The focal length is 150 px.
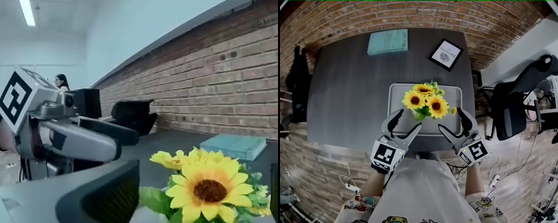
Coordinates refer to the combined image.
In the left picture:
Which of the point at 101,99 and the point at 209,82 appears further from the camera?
the point at 101,99

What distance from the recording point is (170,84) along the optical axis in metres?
1.135

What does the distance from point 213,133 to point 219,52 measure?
1.505 ft

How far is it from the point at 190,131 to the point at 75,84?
12.591 feet

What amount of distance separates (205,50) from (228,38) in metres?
0.167

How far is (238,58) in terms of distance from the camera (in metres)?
0.598

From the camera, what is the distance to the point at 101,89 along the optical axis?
333.4cm

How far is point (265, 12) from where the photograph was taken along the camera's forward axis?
0.425 m

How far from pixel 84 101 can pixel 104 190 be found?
7.741 ft

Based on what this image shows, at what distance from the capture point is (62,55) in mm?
3968

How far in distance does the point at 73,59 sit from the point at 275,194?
4597 mm

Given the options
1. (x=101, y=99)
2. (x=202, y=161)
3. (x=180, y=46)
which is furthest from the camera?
(x=101, y=99)

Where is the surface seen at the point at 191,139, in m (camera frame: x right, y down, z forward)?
(0.282, 0.161, 0.840)

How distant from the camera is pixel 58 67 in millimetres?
3975

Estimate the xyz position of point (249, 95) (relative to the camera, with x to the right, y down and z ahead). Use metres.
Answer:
(0.491, -0.066, 0.575)

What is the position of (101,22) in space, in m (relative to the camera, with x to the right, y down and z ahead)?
(-0.687, -1.409, 2.431)

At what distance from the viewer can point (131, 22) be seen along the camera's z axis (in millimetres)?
1362

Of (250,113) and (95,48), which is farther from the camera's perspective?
(95,48)

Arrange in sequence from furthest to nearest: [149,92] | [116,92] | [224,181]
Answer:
[116,92], [149,92], [224,181]

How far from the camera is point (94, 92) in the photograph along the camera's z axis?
244.8 cm

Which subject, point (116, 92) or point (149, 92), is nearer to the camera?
point (149, 92)

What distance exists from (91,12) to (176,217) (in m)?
3.967

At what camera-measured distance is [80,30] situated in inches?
157.39
